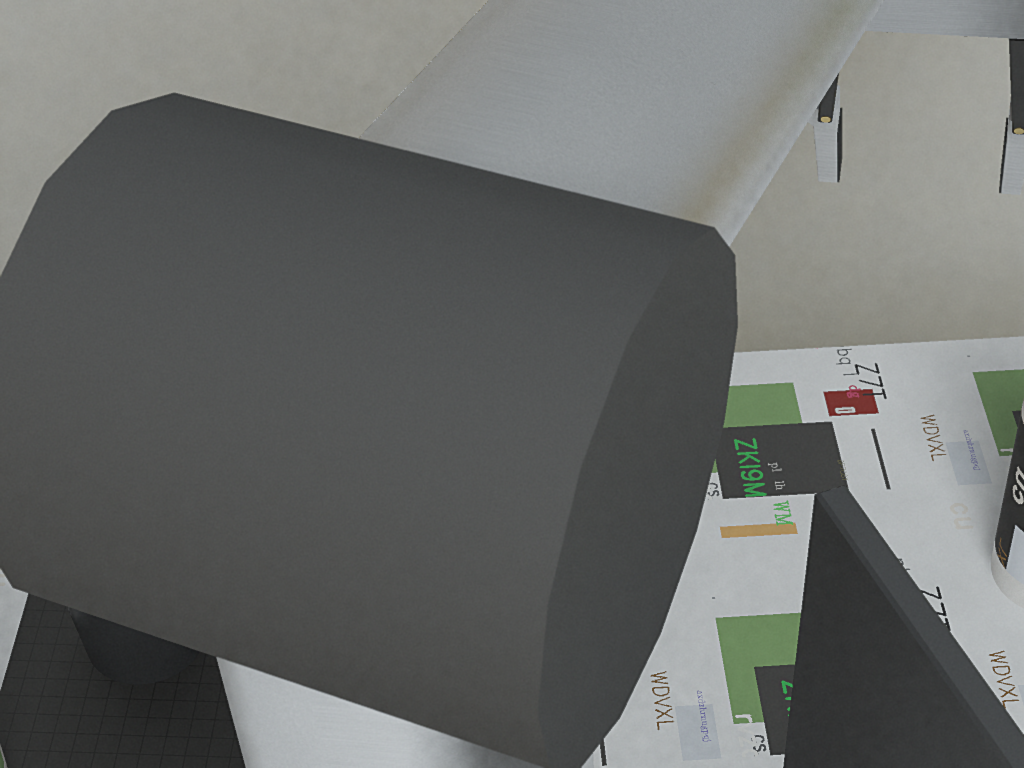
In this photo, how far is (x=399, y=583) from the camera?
14.85 inches

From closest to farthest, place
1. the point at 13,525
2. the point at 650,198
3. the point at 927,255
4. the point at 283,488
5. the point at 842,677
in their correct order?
the point at 283,488 < the point at 13,525 < the point at 650,198 < the point at 842,677 < the point at 927,255

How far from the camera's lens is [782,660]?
0.952 m

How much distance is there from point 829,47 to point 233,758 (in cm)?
48.7

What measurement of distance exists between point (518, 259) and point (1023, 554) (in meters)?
0.618

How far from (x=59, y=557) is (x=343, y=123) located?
1.003 metres

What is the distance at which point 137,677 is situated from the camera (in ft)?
3.093

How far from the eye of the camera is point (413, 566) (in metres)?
0.374

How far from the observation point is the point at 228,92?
4.491 ft

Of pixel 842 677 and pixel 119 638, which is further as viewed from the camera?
pixel 119 638

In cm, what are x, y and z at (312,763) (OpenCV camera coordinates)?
(-4.3, 8.2, 45.8)

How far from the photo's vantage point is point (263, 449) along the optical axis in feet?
1.252

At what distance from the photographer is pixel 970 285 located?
152.3 cm

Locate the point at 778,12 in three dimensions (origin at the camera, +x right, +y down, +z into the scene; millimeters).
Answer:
(65, -91, 522)

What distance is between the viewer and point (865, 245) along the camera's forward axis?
1491 mm

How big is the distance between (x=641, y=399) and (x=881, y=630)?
117mm

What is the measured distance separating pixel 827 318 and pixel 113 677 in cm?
73.8

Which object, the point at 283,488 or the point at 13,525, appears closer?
the point at 283,488

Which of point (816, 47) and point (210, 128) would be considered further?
point (816, 47)

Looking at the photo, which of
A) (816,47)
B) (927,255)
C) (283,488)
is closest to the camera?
(283,488)

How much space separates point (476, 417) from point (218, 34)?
1.010 meters

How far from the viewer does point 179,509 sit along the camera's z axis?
39.0 centimetres

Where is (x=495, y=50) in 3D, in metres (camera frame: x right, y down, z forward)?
(-0.004, -0.074, 0.471)
